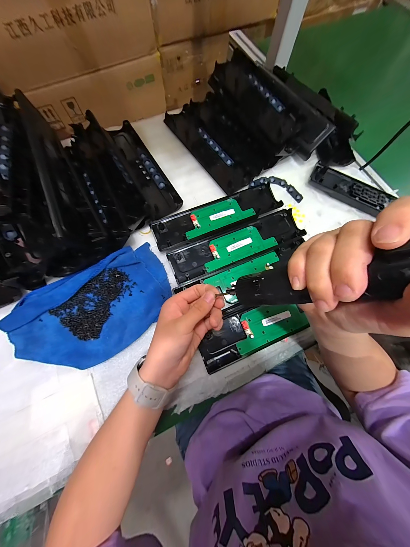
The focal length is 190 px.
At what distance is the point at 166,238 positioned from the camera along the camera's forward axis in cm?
35.4

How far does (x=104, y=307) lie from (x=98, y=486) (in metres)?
0.21

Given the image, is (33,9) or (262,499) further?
(33,9)

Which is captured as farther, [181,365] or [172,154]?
[172,154]

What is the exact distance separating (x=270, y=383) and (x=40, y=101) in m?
1.13

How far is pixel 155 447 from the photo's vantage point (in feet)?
3.01

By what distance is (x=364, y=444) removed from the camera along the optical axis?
212 millimetres

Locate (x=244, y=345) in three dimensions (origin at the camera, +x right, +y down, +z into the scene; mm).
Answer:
(61, 111, 295)

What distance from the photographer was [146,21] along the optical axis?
0.63m

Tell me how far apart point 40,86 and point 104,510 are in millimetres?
1080

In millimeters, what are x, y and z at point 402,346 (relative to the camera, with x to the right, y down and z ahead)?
(901, 334, 877)

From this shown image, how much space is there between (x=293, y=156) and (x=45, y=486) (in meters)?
0.69

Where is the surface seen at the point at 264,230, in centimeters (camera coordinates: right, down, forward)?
(11.1, -8.0, 36.0)

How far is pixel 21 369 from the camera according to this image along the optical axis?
0.28m

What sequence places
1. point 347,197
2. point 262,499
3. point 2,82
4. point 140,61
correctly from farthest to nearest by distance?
1. point 140,61
2. point 2,82
3. point 347,197
4. point 262,499

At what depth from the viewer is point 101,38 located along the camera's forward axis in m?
0.63

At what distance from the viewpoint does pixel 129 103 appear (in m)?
0.80

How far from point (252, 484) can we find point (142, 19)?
3.859 ft

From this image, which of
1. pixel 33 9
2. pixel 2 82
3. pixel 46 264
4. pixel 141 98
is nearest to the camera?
pixel 46 264

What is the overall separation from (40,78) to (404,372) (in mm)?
1175

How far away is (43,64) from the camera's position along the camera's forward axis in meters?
0.61

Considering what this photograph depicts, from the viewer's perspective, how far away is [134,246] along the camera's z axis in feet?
1.16
